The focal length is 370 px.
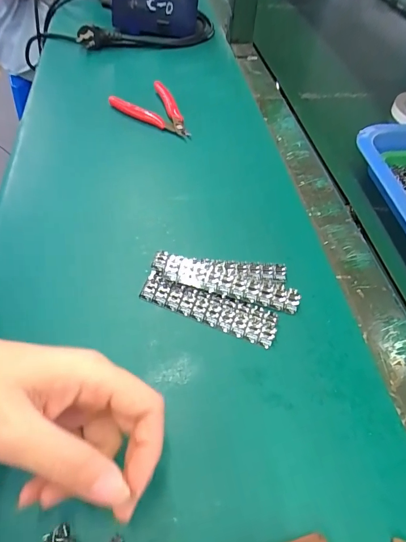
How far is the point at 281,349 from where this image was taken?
0.274m

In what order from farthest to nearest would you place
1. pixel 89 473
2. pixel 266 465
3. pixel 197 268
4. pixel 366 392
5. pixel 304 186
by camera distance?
1. pixel 304 186
2. pixel 197 268
3. pixel 366 392
4. pixel 266 465
5. pixel 89 473

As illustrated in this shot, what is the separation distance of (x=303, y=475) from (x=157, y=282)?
0.167 m

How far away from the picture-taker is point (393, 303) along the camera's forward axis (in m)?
0.307

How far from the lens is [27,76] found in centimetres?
107.5

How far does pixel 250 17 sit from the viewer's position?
618 mm

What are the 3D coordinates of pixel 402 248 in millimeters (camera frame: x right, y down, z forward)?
(192, -22, 358)

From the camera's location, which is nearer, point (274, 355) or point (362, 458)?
point (362, 458)

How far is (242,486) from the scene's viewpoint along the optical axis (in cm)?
22.0

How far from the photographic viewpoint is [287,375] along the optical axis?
26.1 cm

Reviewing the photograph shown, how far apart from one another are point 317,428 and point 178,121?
37.0 centimetres

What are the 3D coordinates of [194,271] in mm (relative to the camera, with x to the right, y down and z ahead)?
(-7, 0, 300)

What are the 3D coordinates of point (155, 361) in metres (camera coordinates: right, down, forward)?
(-0.034, 0.064, 0.263)

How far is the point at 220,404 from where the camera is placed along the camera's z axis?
24.9cm

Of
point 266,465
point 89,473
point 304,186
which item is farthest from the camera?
point 304,186

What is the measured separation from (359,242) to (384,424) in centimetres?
16.8

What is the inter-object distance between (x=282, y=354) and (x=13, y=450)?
18.1cm

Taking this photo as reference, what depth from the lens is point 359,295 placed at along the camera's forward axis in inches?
12.36

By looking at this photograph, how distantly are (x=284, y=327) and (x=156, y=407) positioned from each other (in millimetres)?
137

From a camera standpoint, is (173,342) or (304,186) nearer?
(173,342)

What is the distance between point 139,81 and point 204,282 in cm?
44.1

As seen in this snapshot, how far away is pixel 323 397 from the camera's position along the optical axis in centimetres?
25.0
